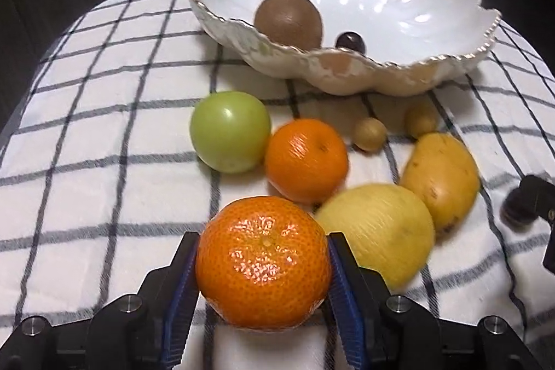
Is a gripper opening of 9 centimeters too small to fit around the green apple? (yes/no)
No.
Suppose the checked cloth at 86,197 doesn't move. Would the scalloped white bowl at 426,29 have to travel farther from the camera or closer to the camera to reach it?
Closer.
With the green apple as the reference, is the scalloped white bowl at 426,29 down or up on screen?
Up.
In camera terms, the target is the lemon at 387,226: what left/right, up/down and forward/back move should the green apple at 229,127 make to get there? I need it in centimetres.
Right: 6.8 centimeters; down: 4.3 centimeters; back: 5.4 centimeters.
